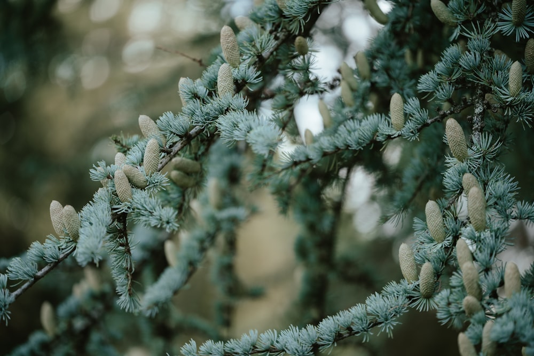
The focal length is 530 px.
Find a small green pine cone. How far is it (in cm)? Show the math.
Location: (477, 208)
Edge pixels: (474, 187), (479, 230)
Size in the image = sqrt((479 - 474)**2 + (230 - 187)**2) = 43 px
Physical size ~ 4.1 cm
Distance from the camera = focal length * physical size / size in the image = 530 * 4.1 / 43 = 50.5 cm
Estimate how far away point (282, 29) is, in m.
0.634
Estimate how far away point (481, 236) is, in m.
0.500
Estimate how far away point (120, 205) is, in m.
0.518
